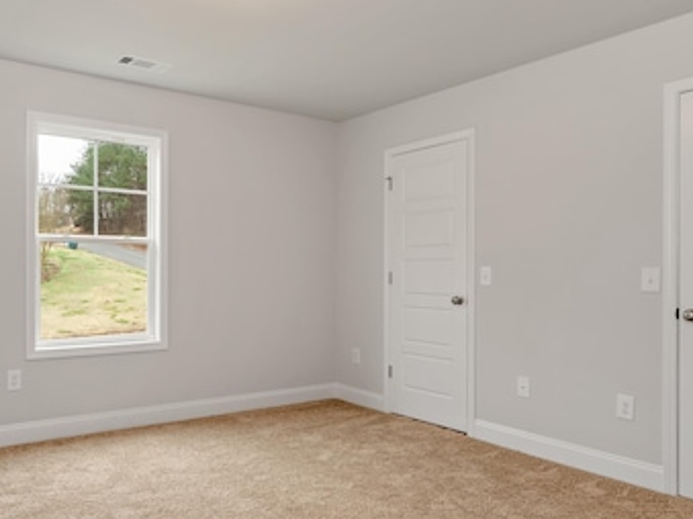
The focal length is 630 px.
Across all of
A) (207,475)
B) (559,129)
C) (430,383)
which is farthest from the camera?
(430,383)

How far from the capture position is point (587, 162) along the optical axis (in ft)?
13.2

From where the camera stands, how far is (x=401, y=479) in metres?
3.61

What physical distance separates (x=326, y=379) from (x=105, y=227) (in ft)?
7.86

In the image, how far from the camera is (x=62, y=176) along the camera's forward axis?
13.7 feet

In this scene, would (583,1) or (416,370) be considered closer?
(583,1)

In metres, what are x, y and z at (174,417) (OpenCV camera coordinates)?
(-1.31, 1.20, 4.62)

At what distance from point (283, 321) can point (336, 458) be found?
1670mm

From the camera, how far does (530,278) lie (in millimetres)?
4287

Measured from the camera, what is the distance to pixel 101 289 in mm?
4414

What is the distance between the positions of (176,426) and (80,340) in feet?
3.10

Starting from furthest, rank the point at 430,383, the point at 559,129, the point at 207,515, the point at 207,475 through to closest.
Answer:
the point at 430,383 → the point at 559,129 → the point at 207,475 → the point at 207,515

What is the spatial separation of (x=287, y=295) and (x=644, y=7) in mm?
3176

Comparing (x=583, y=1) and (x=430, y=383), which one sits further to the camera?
(x=430, y=383)

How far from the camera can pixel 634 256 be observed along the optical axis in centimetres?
381

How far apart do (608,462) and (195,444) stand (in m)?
2.47

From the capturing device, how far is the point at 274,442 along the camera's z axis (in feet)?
13.8

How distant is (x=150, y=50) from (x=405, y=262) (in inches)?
98.5

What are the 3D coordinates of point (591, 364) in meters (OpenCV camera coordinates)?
(1.40, 0.62, 3.98)

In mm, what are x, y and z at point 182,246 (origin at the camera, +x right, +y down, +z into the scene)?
(-1270, -101, 4720)

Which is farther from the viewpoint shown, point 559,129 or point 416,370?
point 416,370

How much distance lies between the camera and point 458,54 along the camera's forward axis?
4.09 m

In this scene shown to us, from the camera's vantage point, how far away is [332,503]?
3173 millimetres
